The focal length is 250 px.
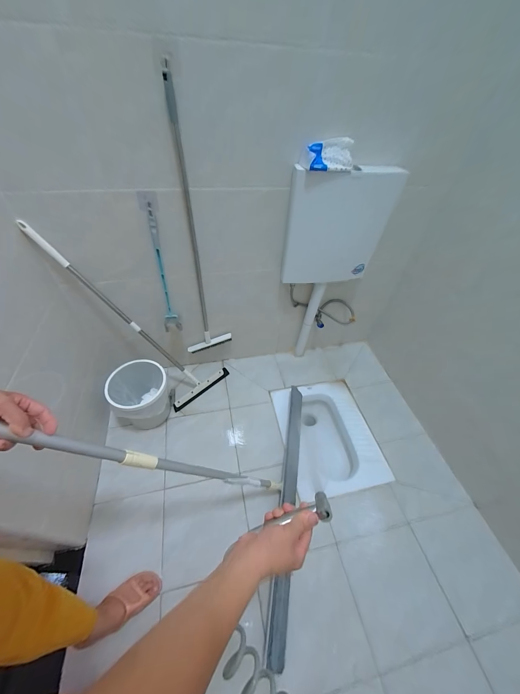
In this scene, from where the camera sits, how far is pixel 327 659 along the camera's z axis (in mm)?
735

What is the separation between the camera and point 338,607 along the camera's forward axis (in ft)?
2.65

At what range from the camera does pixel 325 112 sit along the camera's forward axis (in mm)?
834

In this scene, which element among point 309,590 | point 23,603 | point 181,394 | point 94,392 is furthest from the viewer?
point 181,394

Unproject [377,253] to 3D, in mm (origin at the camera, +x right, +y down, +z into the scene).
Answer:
(471, -375, 1004)

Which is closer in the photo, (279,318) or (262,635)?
(262,635)

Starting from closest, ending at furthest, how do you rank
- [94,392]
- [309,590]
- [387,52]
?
[387,52] → [309,590] → [94,392]

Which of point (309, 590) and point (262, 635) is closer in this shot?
point (262, 635)

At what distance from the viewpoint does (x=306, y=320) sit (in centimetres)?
122.8

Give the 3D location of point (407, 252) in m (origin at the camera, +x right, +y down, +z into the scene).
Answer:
(0.556, -0.354, 0.945)

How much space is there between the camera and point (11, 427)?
0.34 meters

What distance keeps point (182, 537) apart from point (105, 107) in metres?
1.31

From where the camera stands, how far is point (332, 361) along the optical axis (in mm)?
1356

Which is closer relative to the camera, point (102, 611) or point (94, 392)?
point (102, 611)

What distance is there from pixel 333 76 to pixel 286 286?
2.054 feet

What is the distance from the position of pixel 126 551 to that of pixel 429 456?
1.23 meters

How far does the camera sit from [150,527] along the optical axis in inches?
35.31

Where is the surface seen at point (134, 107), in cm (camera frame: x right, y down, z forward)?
(-30.7, -58.5, 61.3)

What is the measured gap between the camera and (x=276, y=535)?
330 millimetres

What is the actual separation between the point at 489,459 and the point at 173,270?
1415 millimetres

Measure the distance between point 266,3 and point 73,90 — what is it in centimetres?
49.8

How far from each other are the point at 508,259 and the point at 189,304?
3.717ft

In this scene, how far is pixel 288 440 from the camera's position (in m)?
1.12
